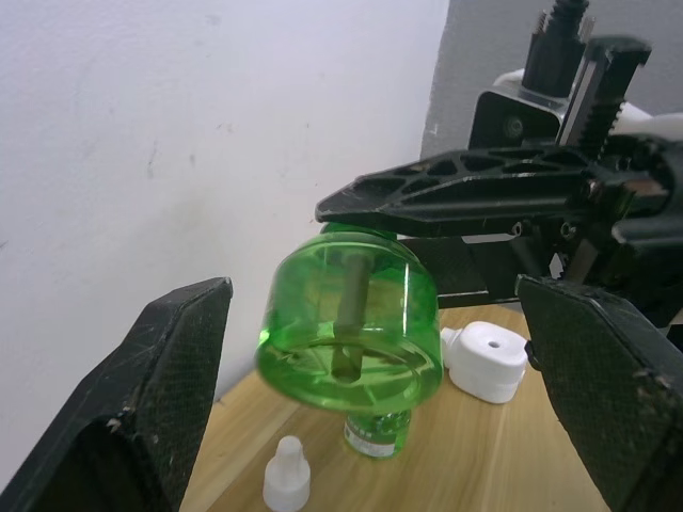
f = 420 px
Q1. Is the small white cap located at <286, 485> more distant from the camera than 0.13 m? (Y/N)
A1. Y

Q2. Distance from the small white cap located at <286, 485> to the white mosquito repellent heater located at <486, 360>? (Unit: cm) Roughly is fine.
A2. approx 18 cm

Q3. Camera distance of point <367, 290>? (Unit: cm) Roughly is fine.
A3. About 10 cm.

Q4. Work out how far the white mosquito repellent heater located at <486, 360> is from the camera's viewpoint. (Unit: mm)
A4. 339 mm or so.

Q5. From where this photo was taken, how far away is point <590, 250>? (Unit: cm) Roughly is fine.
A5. Point <590, 250> sits about 11 cm away.

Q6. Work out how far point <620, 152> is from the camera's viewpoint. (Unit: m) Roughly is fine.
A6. Estimated at 0.12 m.

